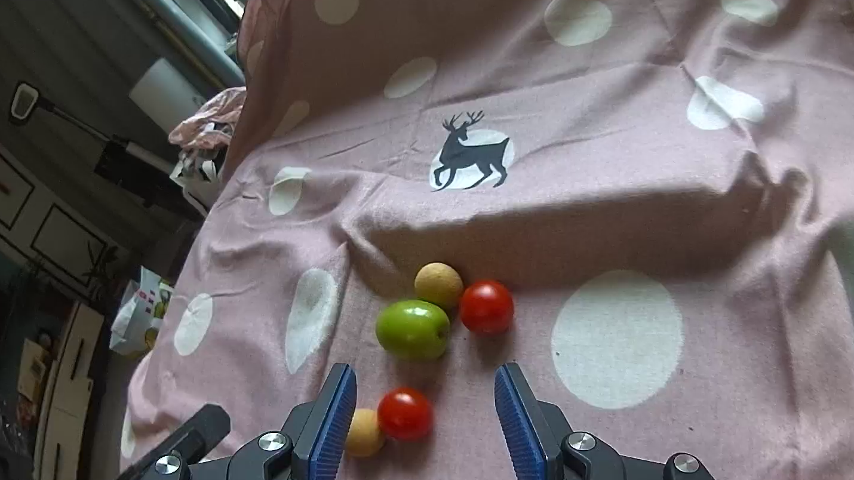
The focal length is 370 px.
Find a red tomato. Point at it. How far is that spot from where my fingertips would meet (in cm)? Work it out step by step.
Where the fingertips would meet: pixel (429, 378), depth ≈ 12.9 cm
Red tomato: pixel (485, 307), depth ≈ 18.0 cm
Ahead = object depth - fingertip depth = 18.0 - 12.9 = 5.1 cm
Right of the fingertips ≈ 2.8 cm
Down from the fingertips ≈ -2.2 cm
Distance = √(ahead² + right² + down²) = √(5.1² + 2.8² + (-2.2)²) = 6.2 cm
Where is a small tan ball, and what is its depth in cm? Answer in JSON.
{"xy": [439, 284], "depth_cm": 20.0}
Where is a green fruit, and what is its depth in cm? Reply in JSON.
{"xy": [412, 329], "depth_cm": 18.5}
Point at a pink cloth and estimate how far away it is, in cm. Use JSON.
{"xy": [696, 238], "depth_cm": 14.7}
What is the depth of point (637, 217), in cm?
16.1
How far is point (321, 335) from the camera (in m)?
0.205
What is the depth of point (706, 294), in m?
0.144
